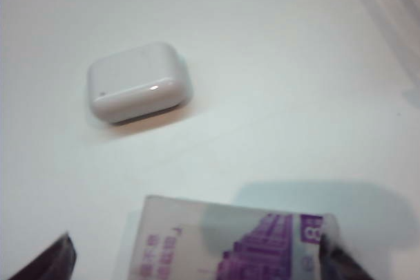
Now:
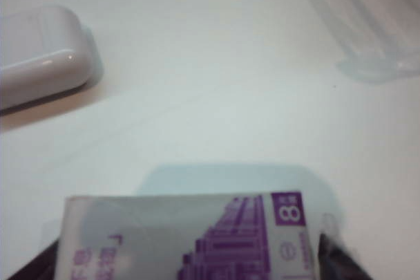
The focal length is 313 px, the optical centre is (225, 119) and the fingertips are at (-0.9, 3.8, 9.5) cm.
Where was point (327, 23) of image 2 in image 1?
[397, 52]
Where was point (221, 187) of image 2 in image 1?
[289, 203]
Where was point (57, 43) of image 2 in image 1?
[161, 72]
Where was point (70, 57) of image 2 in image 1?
[170, 83]
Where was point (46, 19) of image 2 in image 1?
[153, 53]
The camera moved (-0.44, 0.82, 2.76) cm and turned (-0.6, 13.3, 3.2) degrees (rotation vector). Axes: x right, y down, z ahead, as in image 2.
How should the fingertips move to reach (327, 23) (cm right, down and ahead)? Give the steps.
Match in image 1: (397, 52)
Lens distortion: small
Without the rotation = (397, 52) rotated by (0.6, -13.3, -3.2) degrees = (308, 48)
Disparity in y = 48 − 23 = 25 px
Pixels from centre = 48 − 119 = -71 px
Depth = (focal length × move down − pixels from centre × move ahead) / disparity = (313 × 0.82 − (-71) × 2.76) / 25 = (256.66 − (-195.96)) / 25 = 452.62 / 25 = 18.1 cm
Right of the camera = (x − centre x) × depth / focal length = (327 − 225) × 18.1 / 313 = 5.9 cm
Down from the camera = (y − centre y) × depth / focal length = (23 − 119) × 18.1 / 313 = -5.6 cm
From the fingertips = (right, down, depth) − fingertips = (5.9, -5.6, 18.1) − (-0.9, 3.8, 9.5) = (6.8, -9.4, 8.6) cm
If I closed now, would that point be between the fingertips? no
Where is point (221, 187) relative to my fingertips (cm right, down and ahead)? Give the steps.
Match in image 1: (289, 203)
Lens distortion: small
Without the rotation = (289, 203) rotated by (0.6, -13.3, -3.2) degrees = (220, 196)
Disparity in y = 196 − 187 = 9 px, too small to triangulate
Estimated depth ≈ 13.2 cm
Right of the camera = (x − centre x) × depth / focal length = (221 − 225) × 13.2 / 313 = -0.2 cm
Down from the camera = (y − centre y) × depth / focal length = (187 − 119) × 13.2 / 313 = 2.9 cm
From the fingertips = (right, down, depth) − fingertips = (-0.2, 2.9, 13.2) − (-0.9, 3.8, 9.5) = (0.7, -0.9, 3.7) cm
If I closed now, would that point be between the fingertips? no
